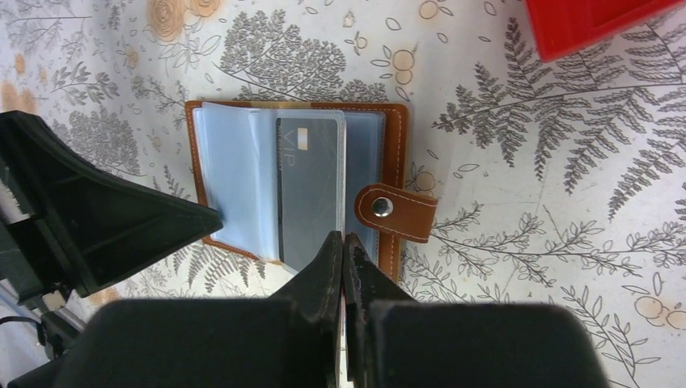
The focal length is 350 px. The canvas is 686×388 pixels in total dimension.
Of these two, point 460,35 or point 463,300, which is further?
point 463,300

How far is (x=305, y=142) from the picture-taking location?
18.3cm

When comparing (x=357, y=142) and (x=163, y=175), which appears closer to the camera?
(x=357, y=142)

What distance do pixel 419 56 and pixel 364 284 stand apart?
121mm

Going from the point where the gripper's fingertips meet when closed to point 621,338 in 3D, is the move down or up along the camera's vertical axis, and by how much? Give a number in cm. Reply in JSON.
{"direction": "down", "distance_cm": 4.2}

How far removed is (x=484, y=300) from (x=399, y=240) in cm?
5.1

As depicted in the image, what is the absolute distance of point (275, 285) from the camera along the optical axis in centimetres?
24.1

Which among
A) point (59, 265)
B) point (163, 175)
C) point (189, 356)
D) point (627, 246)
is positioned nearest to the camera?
point (189, 356)

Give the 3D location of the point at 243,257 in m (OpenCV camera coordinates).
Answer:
(-0.074, 0.042, 0.250)

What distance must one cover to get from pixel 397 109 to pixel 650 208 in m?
0.11

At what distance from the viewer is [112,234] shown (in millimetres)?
200

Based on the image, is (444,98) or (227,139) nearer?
(444,98)

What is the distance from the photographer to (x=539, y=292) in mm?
161

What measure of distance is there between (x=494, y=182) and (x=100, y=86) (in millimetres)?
317

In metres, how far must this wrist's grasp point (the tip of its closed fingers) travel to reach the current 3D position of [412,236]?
0.03

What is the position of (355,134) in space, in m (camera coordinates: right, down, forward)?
(0.005, -0.032, 0.174)

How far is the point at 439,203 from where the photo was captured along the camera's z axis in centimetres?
17.5

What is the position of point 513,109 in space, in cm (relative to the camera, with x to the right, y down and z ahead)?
(7.2, -3.8, 15.1)

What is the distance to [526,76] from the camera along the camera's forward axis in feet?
0.48

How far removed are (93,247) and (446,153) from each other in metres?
0.19

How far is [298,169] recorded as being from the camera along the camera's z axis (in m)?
0.19

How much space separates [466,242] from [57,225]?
0.21 m

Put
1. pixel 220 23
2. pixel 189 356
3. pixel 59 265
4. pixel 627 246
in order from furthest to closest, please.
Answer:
pixel 220 23 → pixel 59 265 → pixel 627 246 → pixel 189 356

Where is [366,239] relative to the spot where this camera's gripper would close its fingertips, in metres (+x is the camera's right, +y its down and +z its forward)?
(0.012, 0.003, 0.034)

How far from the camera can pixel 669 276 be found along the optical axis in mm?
137

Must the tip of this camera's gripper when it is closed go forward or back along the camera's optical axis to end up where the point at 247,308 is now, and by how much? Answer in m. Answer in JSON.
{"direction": "back", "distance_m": 0.116}

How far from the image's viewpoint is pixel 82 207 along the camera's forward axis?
191 millimetres
